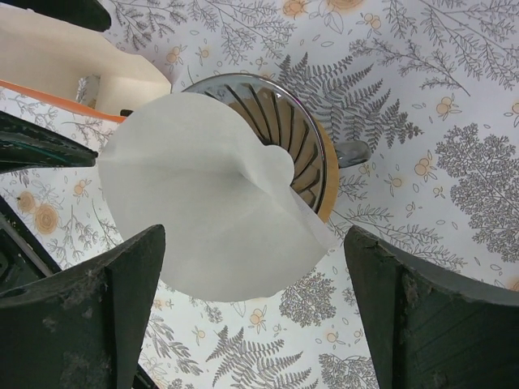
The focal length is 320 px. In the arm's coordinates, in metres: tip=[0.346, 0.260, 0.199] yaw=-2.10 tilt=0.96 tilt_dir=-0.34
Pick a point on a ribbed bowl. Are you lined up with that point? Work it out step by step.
Ribbed bowl: at (274, 113)
Where the gripper would land if lowered vertically: (253, 233)
Gap right in the picture ≈ 0.005 m
Gap up in the picture ≈ 0.065 m
Picture right, in the arm's axes = (cos(yaw), sin(yaw)) = (cos(-2.10), sin(-2.10)) = (-0.505, -0.863)
Picture up, in the arm's axes = (-sin(yaw), cos(yaw)) = (0.863, -0.505)
Move = gap right × picture right + gap up × picture up = 0.005 × (-0.505, -0.863) + 0.065 × (0.863, -0.505) = (0.054, -0.037) m
Goal = tip + move = (0.346, 0.260) + (0.054, -0.037) = (0.400, 0.223) m
Distance to move = √(0.054² + (-0.037)²) = 0.065 m
Lined up (within 0.02 m)? 0.065 ≥ 0.02, so no
